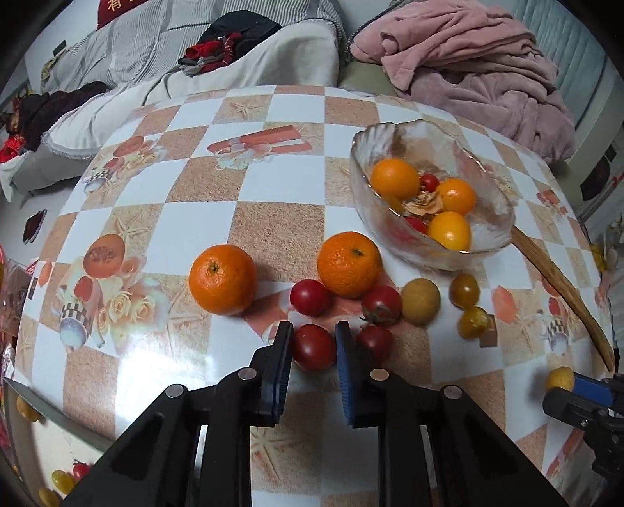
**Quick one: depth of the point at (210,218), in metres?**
0.163 m

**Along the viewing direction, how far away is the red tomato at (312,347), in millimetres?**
108 mm

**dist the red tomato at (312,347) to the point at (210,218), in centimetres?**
11.9 cm

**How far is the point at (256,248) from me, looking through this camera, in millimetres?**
155 mm

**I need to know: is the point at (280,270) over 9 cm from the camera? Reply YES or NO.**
YES

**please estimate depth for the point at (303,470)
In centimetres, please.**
9.4 cm

